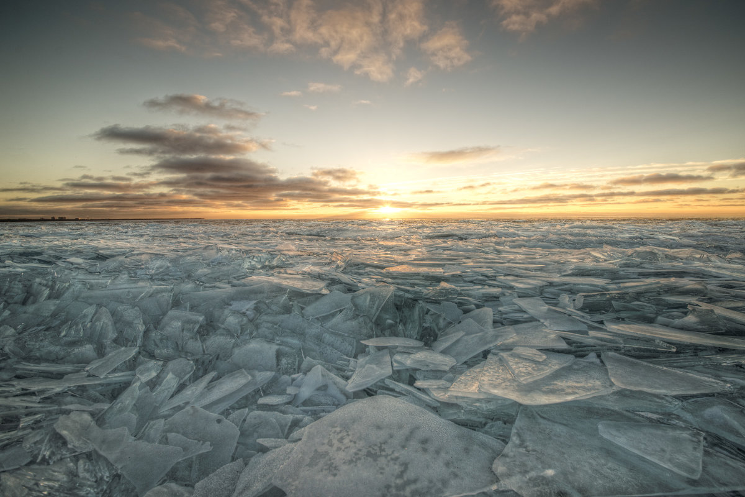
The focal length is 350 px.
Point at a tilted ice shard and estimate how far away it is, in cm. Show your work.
Location: (547, 385)
Opposite edges: (478, 382), (611, 384)
Size in the image = sqrt((611 - 478)^2 + (384 - 382)^2) = 133 px
Actual size ≈ 50.0 cm
Depth = focal length * actual size / size in the image = 350 * 50.0 / 133 = 131.6 cm
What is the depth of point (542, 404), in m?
1.217
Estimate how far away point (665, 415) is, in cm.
118.5
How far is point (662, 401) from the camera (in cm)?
122.5
